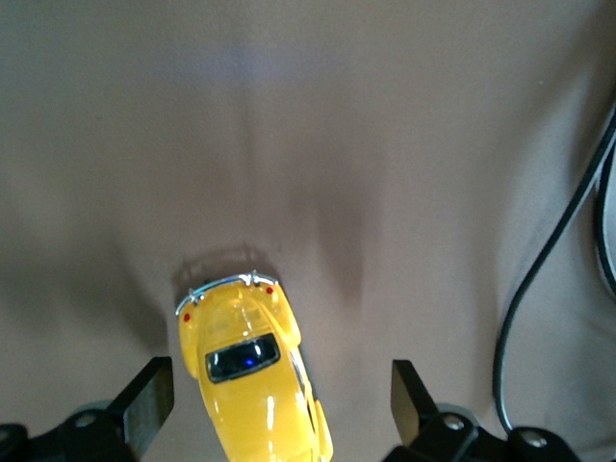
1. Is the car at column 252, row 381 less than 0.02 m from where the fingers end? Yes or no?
no
